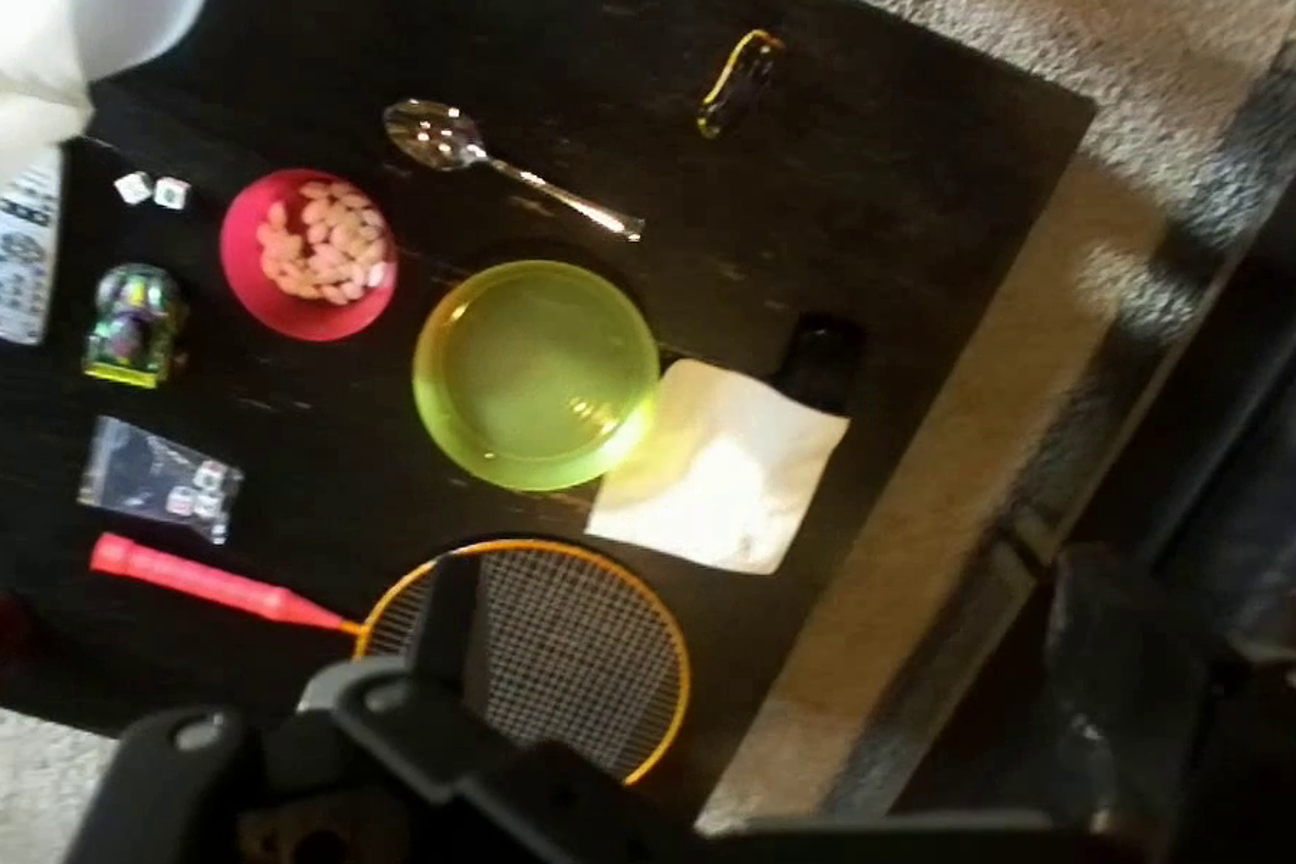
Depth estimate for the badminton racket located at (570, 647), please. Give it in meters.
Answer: That's 0.943m.
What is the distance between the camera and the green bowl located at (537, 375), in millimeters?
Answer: About 821mm.
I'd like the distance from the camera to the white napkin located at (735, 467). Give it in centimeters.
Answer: Depth: 85.9cm.
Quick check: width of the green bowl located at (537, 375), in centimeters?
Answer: 19.2cm wide.
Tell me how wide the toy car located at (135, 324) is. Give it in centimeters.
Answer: I'd put it at 6.0cm.
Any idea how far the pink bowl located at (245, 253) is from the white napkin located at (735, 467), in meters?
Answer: My estimate is 0.411m.
